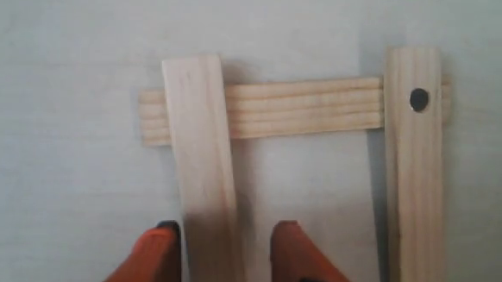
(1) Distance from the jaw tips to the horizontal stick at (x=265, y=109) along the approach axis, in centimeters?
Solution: 2.3 cm or so.
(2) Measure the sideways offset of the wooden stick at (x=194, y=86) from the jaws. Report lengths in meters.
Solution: Approximately 0.010 m to the left.
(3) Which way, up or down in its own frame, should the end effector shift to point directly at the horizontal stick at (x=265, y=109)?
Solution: The gripper should go up.
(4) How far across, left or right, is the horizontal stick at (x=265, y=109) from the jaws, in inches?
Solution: 0.4 in to the right or so.
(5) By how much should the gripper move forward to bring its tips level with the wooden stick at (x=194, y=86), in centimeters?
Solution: Roughly 1.3 cm ahead of the tips.
